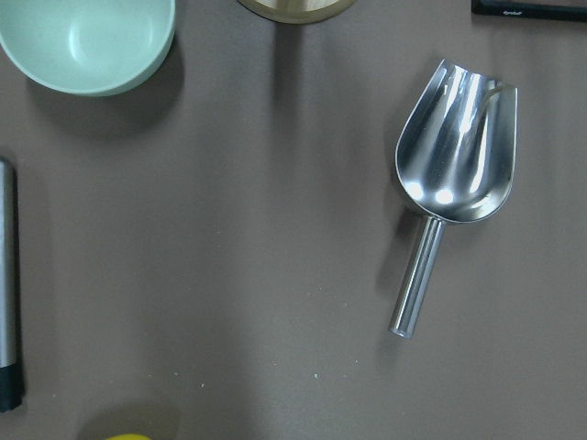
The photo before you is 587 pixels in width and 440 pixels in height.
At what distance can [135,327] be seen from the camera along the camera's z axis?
364 mm

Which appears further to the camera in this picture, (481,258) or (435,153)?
(481,258)

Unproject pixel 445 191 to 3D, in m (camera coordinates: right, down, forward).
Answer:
(0.126, -0.023, 0.354)

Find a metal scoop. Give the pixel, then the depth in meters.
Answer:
(454,175), 0.356 meters

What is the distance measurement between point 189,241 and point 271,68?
6.65 inches

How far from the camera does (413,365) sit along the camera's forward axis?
37.3 cm

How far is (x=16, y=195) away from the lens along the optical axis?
1.191 ft

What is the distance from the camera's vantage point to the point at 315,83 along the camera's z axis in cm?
37.7

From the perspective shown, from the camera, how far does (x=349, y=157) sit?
1.234ft

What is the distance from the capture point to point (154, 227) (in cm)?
36.8

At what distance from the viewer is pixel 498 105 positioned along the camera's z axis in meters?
0.361

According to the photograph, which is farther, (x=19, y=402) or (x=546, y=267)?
(x=546, y=267)

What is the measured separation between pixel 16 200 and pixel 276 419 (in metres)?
0.293

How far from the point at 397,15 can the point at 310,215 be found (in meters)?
0.198

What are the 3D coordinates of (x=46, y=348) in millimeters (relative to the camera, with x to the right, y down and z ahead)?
(-212, 111, 361)

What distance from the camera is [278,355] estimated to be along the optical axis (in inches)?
14.51

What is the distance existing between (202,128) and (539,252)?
320 millimetres
